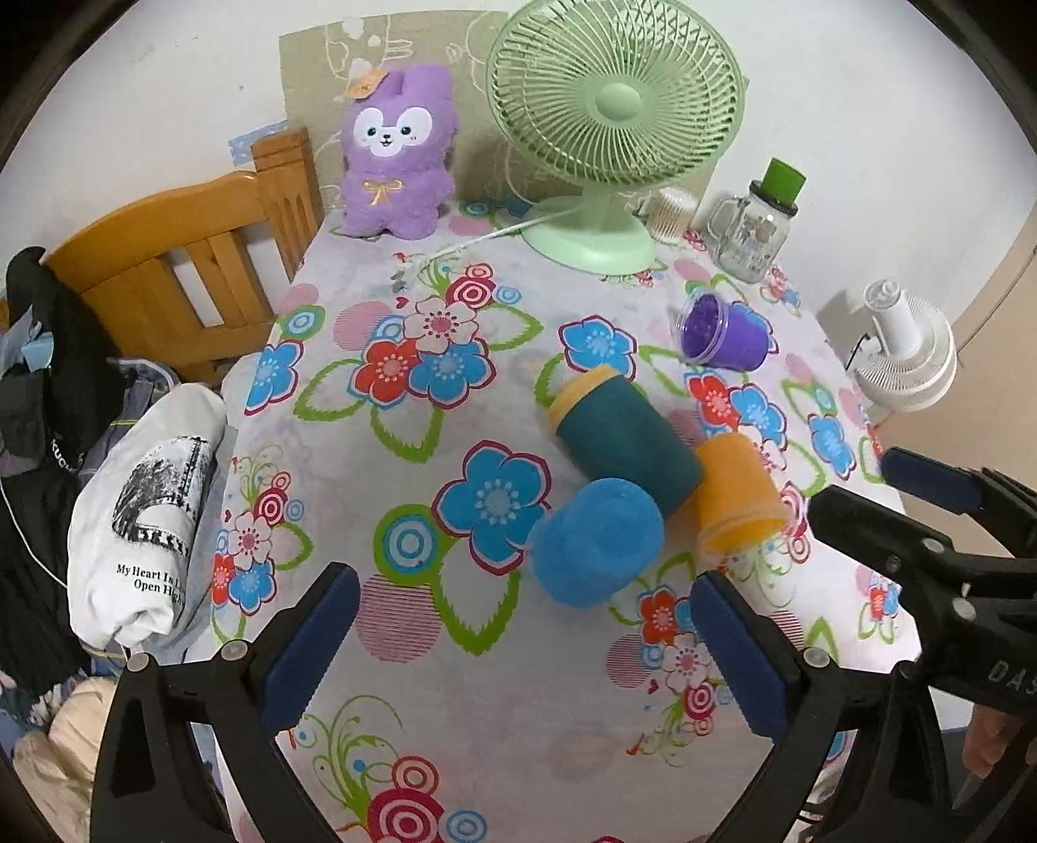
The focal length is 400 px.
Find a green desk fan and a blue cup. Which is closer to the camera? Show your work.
Green desk fan: pixel (609, 123), depth ≈ 23.1 cm
Blue cup: pixel (594, 541), depth ≈ 19.0 cm
Compare the depths: 19.0 < 23.1
Answer: blue cup
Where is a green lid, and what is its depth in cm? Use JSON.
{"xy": [783, 181], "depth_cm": 33.0}
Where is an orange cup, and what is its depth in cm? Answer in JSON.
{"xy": [739, 496], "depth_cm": 23.3}
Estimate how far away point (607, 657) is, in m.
0.235
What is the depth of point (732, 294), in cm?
44.6
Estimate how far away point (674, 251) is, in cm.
47.4
